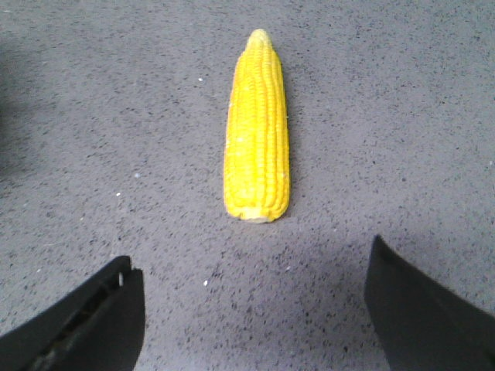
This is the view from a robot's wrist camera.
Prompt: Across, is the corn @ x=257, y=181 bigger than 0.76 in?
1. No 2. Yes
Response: 2

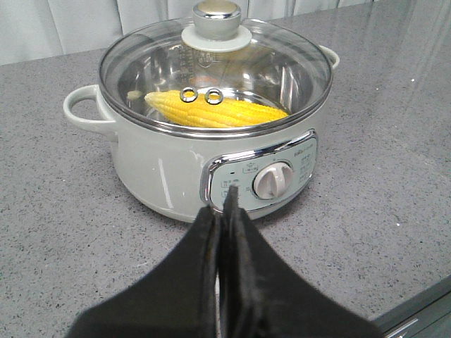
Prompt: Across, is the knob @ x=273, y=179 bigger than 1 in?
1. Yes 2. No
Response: 1

